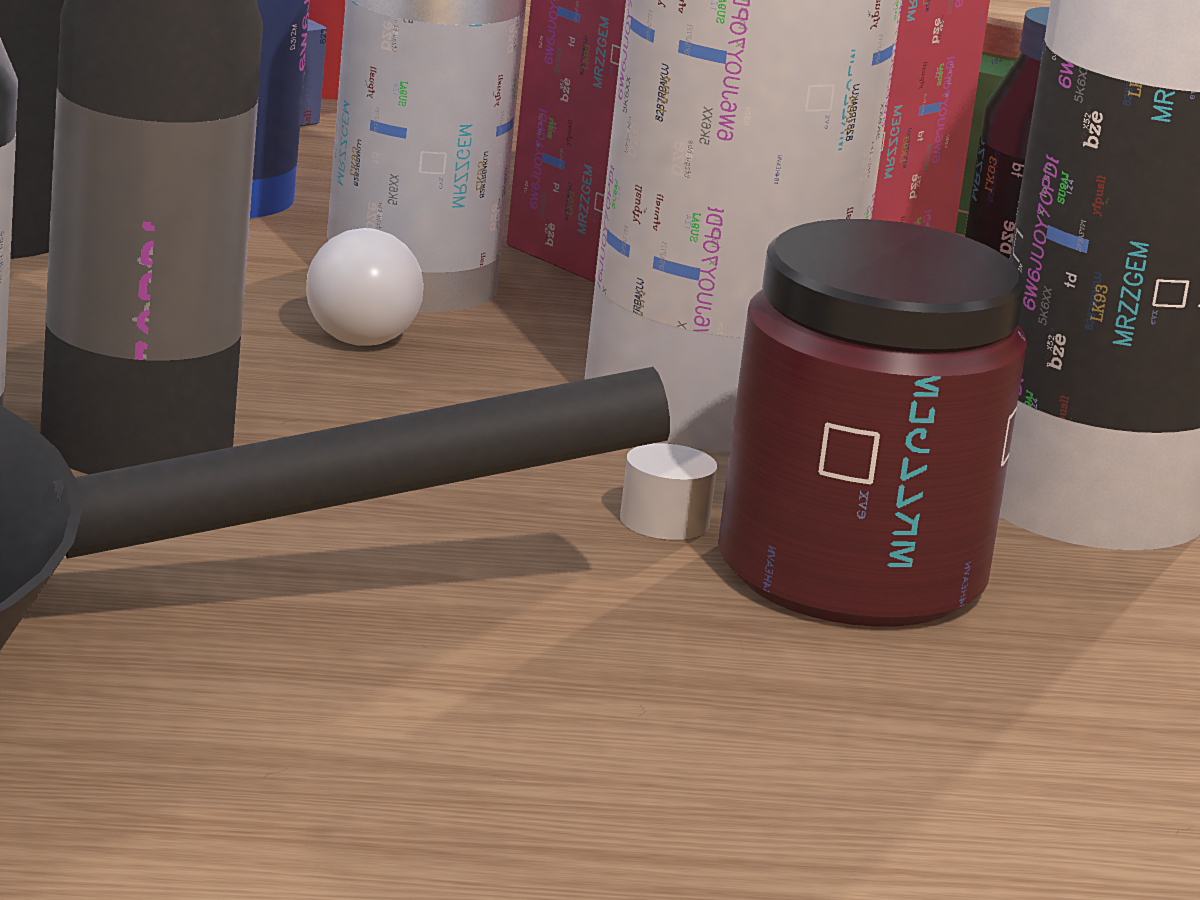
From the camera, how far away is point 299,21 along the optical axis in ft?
4.284

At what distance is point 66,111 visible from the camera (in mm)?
1053

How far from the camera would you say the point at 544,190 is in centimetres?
130.2

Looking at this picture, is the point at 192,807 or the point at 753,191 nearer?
the point at 192,807

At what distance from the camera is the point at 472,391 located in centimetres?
118.3

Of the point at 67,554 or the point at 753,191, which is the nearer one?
the point at 67,554

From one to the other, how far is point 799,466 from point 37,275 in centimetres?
34.0

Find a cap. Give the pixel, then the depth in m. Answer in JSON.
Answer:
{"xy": [668, 491], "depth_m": 1.079}

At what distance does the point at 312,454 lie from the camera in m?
0.978

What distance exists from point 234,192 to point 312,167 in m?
0.321

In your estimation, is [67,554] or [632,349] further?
[632,349]

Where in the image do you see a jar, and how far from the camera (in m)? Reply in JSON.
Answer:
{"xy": [873, 422], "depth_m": 1.012}

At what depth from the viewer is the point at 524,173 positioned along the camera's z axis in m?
1.307

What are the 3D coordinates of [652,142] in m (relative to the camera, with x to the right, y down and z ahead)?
(0.017, -0.098, 1.131)

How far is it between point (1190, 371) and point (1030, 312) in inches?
2.07

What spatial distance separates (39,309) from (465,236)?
0.491ft

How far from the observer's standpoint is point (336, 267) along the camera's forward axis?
46.83 inches

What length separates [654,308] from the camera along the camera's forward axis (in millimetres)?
1146

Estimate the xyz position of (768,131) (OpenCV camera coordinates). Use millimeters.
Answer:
(53, -100, 1116)
